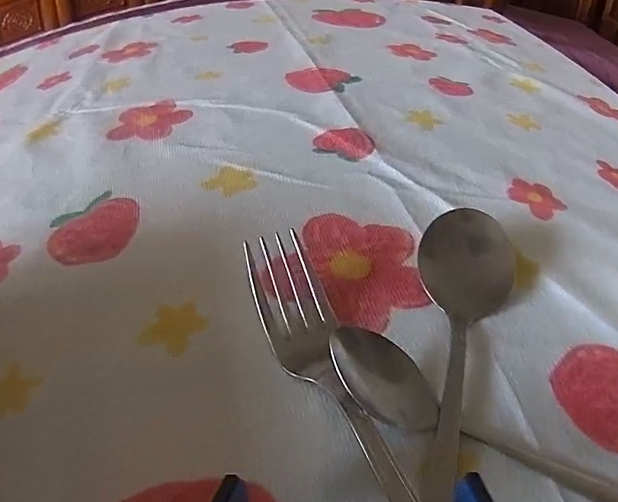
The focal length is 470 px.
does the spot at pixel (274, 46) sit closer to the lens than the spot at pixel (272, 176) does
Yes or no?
No
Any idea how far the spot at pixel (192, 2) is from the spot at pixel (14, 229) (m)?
It's about 0.918 metres.
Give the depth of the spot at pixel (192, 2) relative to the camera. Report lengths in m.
0.940 metres or so.
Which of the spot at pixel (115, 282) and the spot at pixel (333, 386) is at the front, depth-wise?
It looks like the spot at pixel (333, 386) is nearer.
